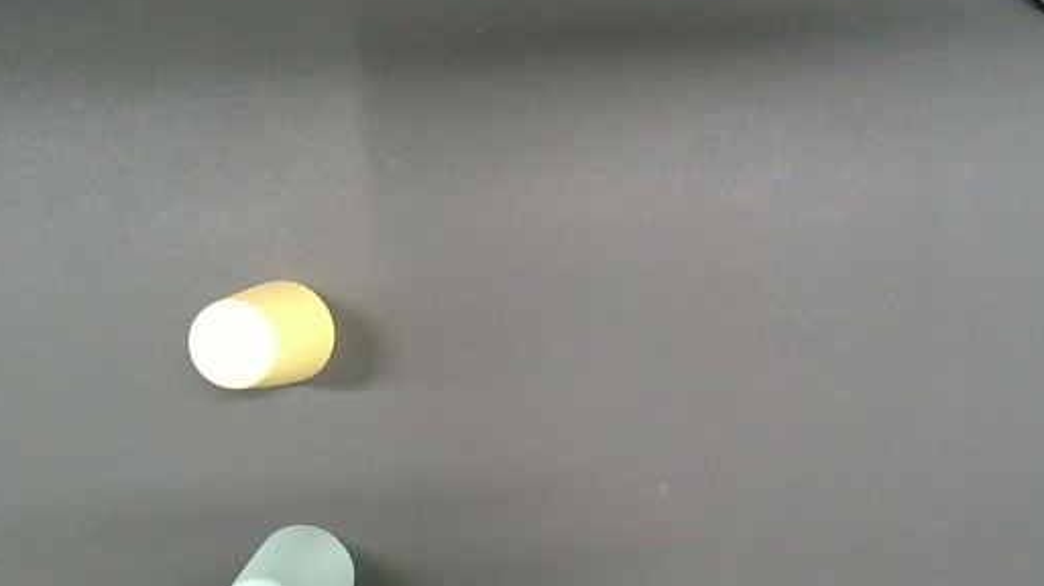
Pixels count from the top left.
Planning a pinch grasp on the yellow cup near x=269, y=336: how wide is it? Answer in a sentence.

Edge to edge, the yellow cup near x=269, y=336 spans 0.065 m.

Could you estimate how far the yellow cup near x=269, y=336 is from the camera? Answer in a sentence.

Measured from the camera, the yellow cup near x=269, y=336 is 0.493 m away.

